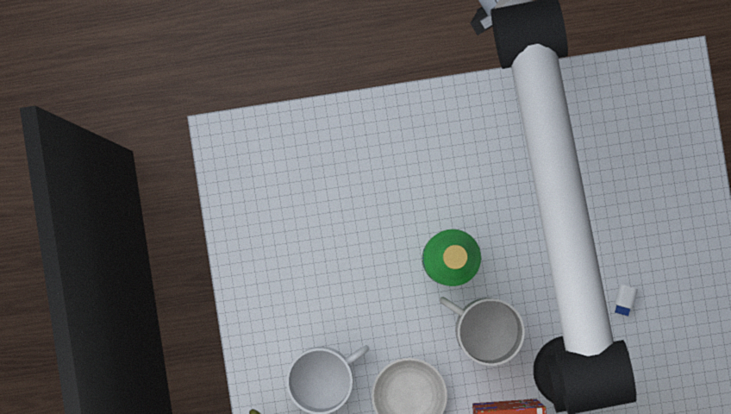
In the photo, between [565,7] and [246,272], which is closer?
[246,272]

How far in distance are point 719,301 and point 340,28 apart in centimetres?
93.9

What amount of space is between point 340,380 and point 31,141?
60.1 cm

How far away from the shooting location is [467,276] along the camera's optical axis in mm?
2660

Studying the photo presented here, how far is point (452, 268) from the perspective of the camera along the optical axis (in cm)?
256.9

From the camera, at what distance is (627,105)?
2.87 meters

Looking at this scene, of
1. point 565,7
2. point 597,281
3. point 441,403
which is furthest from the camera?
point 565,7

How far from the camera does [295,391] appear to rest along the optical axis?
2855mm

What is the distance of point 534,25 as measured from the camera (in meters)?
2.50

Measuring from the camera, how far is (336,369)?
285.6 centimetres

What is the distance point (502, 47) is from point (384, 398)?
59.9 cm

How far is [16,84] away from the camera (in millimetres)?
3486

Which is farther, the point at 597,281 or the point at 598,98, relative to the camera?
the point at 598,98

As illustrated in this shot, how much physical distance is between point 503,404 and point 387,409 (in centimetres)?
17.1

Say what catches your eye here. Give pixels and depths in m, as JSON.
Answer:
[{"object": "bowl", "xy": [409, 389], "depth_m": 2.853}, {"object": "bottle", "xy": [452, 257], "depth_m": 2.562}]

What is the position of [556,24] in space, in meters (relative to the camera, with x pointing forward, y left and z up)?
(2.499, -0.236, 0.225)

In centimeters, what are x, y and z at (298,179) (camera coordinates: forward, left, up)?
(286.9, 9.5, 3.8)

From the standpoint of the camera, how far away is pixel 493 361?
2.80 m
